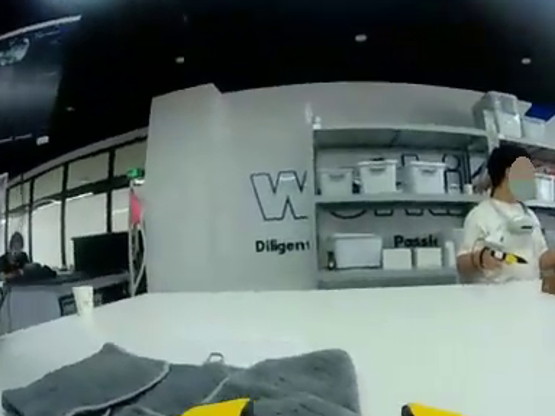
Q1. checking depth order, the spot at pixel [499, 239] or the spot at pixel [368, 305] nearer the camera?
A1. The spot at pixel [368, 305], it seems.

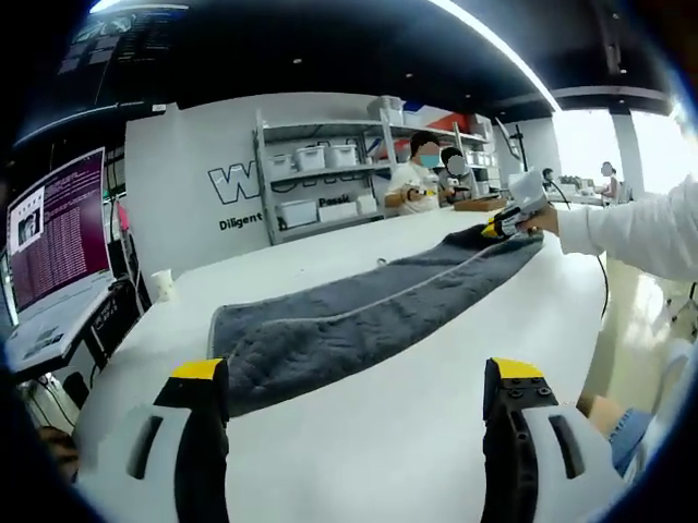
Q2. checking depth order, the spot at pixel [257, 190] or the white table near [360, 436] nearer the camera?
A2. The white table near [360, 436], it seems.

